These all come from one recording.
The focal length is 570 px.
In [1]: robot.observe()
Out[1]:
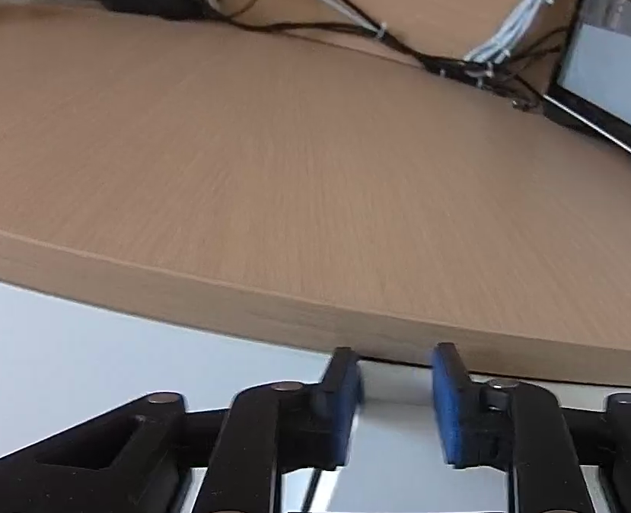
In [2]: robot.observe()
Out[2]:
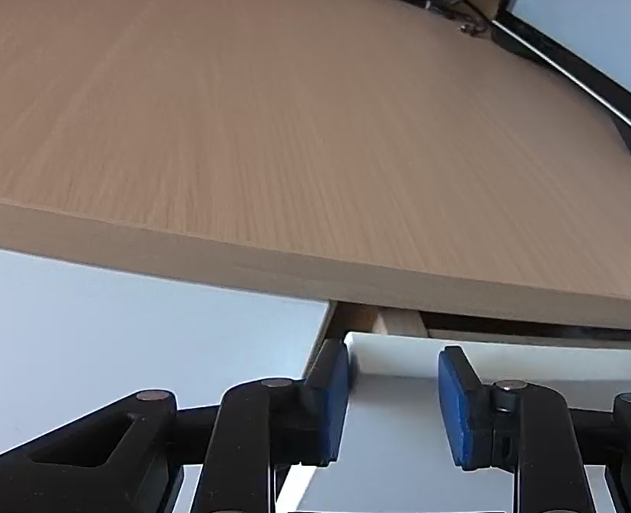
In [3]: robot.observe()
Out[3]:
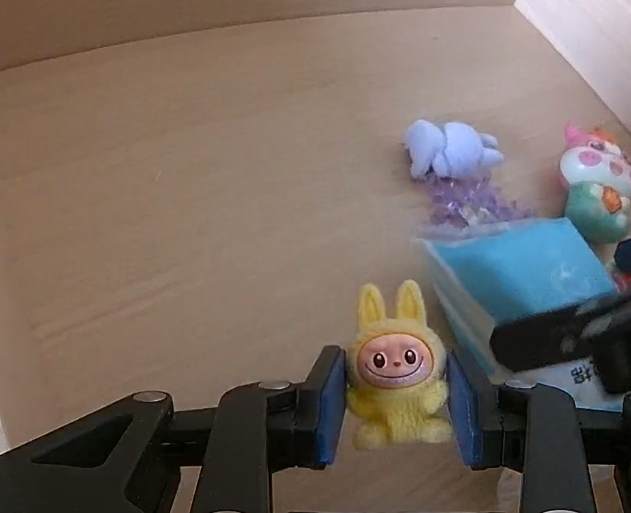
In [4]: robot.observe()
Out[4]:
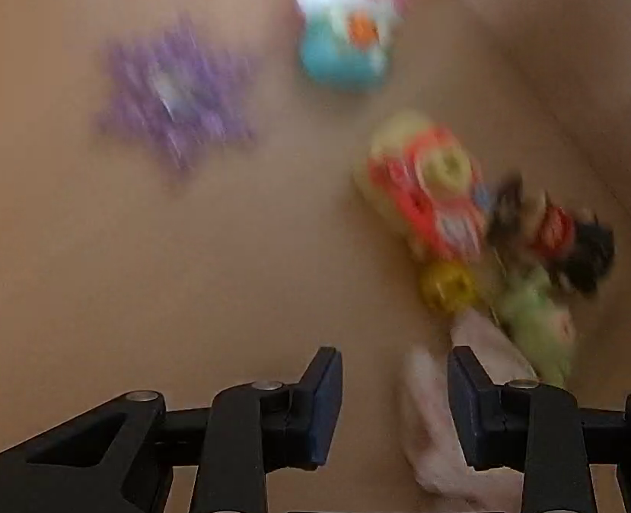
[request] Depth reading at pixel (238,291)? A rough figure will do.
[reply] approximately 0.18 meters
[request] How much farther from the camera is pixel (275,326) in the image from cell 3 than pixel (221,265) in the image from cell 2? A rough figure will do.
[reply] 0.07 meters
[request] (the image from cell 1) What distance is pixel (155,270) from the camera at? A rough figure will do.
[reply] approximately 0.15 meters
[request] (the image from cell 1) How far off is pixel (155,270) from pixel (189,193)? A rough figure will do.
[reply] approximately 0.05 meters
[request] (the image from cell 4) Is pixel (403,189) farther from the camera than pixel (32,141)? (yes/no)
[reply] yes
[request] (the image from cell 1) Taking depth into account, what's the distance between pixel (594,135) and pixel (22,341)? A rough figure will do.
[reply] approximately 0.54 meters
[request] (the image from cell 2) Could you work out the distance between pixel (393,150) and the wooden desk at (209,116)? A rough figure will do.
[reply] approximately 0.08 meters
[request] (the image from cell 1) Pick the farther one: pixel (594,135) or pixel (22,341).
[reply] pixel (594,135)
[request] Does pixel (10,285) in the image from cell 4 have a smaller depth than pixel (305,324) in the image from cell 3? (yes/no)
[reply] yes
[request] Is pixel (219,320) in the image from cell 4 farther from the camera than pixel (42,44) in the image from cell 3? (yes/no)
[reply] no
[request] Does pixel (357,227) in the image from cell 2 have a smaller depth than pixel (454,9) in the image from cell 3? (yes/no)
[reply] yes
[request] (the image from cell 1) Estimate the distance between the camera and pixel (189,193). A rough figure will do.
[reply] approximately 0.20 meters
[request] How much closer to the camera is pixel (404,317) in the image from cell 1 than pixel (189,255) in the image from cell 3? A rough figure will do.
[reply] 0.08 meters
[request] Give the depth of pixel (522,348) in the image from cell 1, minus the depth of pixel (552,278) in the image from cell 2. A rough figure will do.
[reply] -0.03 meters
